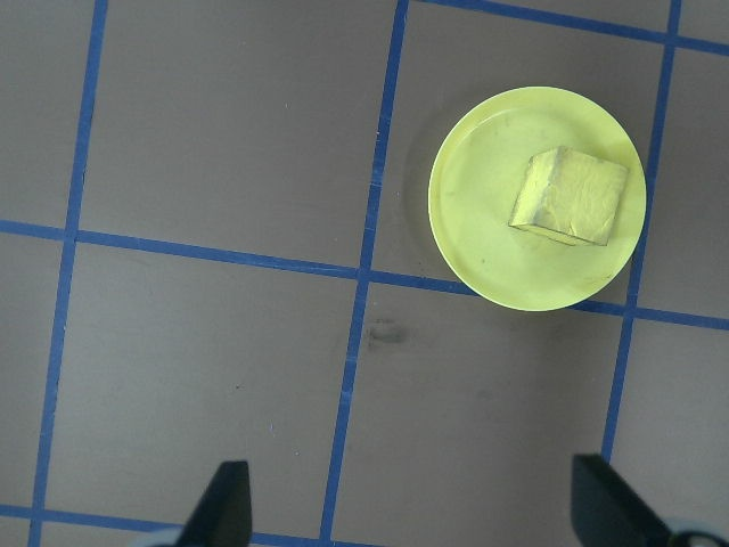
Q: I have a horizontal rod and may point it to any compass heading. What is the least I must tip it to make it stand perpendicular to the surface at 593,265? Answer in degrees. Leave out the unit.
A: 66
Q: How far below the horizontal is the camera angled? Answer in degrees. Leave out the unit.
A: 86
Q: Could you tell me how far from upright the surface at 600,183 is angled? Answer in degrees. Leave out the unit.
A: 88
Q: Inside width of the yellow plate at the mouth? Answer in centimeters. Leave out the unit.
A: 17.0
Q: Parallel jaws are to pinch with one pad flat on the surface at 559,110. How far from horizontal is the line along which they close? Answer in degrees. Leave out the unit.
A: 60
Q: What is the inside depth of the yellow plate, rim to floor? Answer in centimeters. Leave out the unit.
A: 1.5
